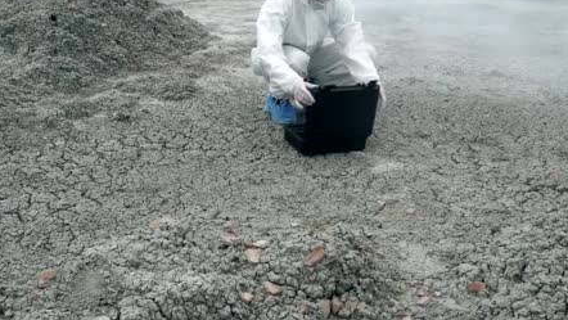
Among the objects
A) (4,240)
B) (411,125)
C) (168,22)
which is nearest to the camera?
(4,240)

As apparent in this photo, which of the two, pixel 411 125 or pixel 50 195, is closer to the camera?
pixel 50 195

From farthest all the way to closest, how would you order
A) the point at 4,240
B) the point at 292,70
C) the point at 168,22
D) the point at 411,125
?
the point at 168,22 > the point at 411,125 > the point at 292,70 > the point at 4,240

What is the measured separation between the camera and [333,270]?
2.77m

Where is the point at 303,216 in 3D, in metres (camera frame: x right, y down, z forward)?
(0.11, 0.30, 3.42)

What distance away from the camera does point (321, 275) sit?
2.73 metres

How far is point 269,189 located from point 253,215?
334 millimetres

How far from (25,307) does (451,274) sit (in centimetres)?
188

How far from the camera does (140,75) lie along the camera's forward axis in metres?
5.30

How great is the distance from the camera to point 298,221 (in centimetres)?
335

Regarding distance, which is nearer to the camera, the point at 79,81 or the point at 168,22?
the point at 79,81

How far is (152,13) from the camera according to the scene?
6262 millimetres

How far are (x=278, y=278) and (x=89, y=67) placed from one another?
3.20 meters

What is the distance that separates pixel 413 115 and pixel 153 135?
199cm

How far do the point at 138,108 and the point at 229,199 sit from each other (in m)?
1.46

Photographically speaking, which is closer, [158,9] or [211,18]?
[158,9]

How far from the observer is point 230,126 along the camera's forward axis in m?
4.47

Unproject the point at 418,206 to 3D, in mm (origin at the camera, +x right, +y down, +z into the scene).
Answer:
(748, 258, 3595)

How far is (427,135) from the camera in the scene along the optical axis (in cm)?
455

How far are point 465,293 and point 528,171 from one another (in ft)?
4.61

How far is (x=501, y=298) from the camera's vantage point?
107 inches

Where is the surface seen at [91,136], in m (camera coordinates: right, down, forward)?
(-1.28, -0.15, 4.14)

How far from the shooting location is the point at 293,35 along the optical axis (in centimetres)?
429
